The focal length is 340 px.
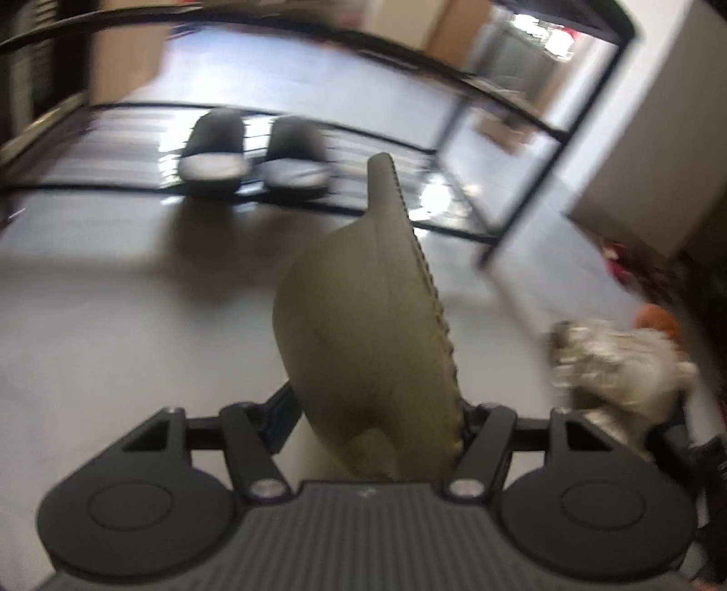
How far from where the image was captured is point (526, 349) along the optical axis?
44.3 cm

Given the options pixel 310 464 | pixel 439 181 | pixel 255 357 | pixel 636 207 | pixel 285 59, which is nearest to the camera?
pixel 310 464

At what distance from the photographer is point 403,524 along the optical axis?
5.0 centimetres

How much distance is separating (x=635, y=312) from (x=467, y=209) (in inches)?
25.73

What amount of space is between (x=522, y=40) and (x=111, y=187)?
2964 millimetres

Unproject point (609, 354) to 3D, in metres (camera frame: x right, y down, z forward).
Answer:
(0.292, 0.053, 0.322)

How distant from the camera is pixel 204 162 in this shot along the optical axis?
35.6 centimetres

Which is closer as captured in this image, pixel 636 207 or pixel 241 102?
pixel 241 102

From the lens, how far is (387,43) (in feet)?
0.833

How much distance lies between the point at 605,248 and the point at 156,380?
1278 mm

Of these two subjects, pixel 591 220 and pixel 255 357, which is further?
pixel 591 220

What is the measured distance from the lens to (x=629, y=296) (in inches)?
31.42

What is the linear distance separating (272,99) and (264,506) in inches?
38.82

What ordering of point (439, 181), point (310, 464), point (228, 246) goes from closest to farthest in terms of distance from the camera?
point (310, 464) < point (228, 246) < point (439, 181)

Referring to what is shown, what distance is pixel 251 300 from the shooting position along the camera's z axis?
34.1 cm

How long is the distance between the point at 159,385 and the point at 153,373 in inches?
0.51

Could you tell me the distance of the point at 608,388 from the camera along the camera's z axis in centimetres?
31.4

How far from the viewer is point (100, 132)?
1.470ft

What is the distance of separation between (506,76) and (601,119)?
1.796 m

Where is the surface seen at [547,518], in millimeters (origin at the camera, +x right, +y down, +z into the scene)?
(33, 38, 46)

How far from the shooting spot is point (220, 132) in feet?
1.182

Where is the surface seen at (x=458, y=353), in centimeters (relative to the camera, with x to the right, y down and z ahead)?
(11.3, 5.3, 39.2)

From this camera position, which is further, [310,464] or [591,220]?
[591,220]
